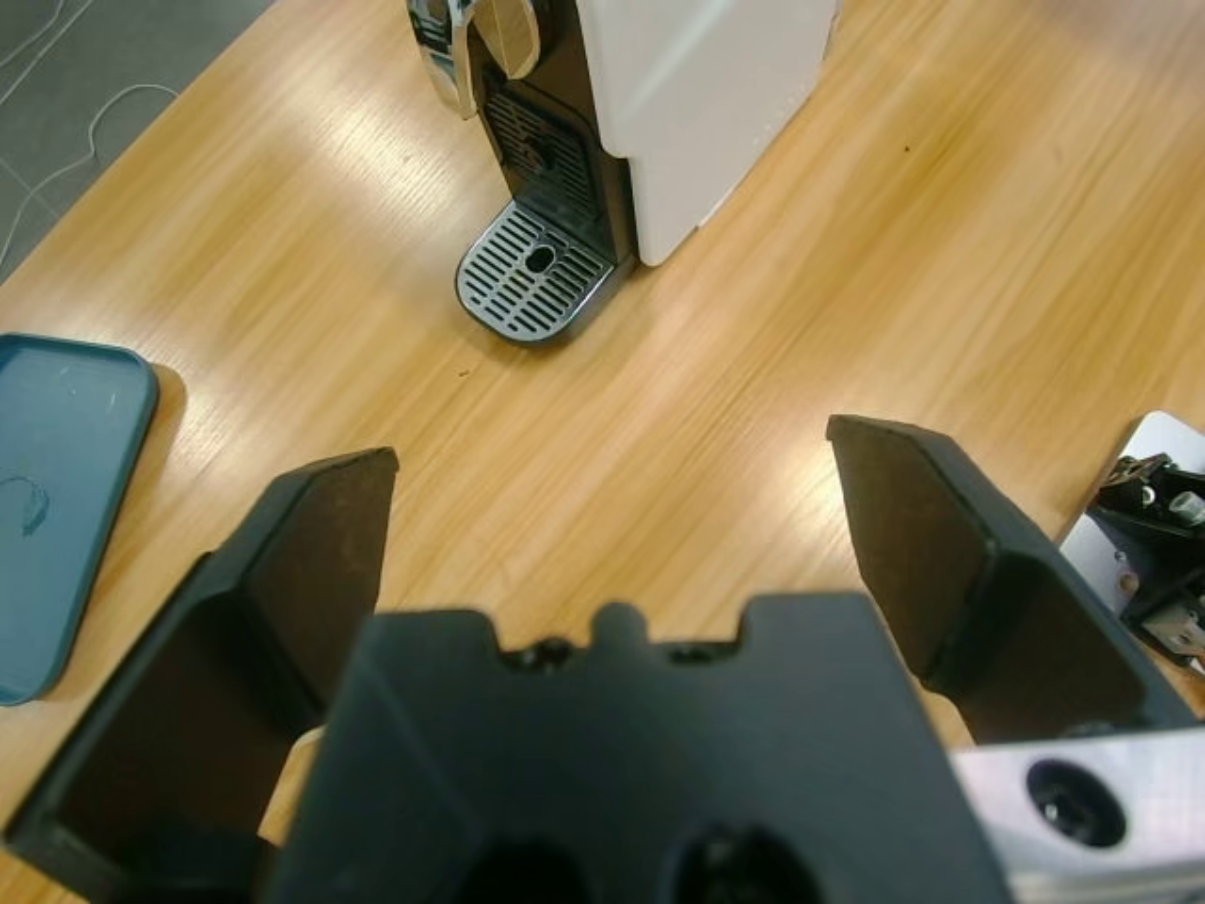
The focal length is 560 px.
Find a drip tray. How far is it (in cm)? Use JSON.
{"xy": [530, 281], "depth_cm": 33.7}
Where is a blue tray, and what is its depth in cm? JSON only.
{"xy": [78, 403], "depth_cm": 38.0}
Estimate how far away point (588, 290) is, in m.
0.330
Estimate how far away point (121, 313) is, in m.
0.397
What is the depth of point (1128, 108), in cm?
34.6
